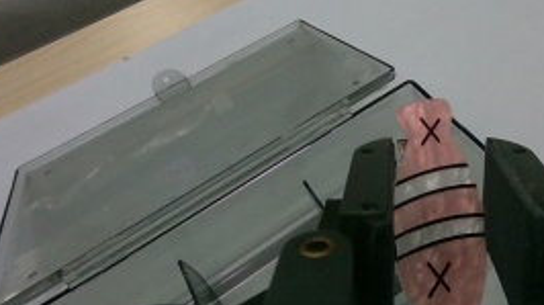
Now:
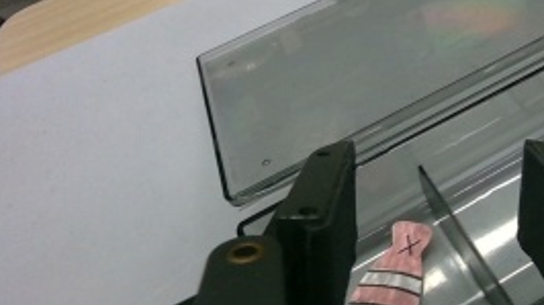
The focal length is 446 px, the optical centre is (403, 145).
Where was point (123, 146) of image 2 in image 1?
out of view
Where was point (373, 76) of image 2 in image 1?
[176, 172]
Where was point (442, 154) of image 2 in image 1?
[206, 246]
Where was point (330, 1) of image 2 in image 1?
[152, 102]
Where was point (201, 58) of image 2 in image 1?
[22, 169]
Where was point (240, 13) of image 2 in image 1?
[69, 120]
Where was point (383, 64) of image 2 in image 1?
[187, 160]
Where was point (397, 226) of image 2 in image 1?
out of view
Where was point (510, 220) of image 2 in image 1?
hidden
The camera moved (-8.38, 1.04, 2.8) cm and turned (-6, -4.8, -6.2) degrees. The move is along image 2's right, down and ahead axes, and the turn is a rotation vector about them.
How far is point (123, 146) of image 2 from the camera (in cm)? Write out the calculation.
In image 1: out of view, so can't triangulate
Depth by eye: about 21.4 cm
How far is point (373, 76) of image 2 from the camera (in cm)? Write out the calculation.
In image 1: (176, 172)
Lens distortion: small
Without the rotation = (176, 172) rotated by (6, 4.8, 6.2) degrees = (222, 103)
Parallax in x = 222 - 373 = -151 px
Pixels from centre = 222 - 403 = -181 px
Depth = (focal length * move right - pixels from centre * move ahead) / parallax = (446 * (-8.38) - (-181) * 2.8) / (-151) = (-3737.48 - (-506.8)) / (-151) = -3230.68 / (-151) = 21.4 cm
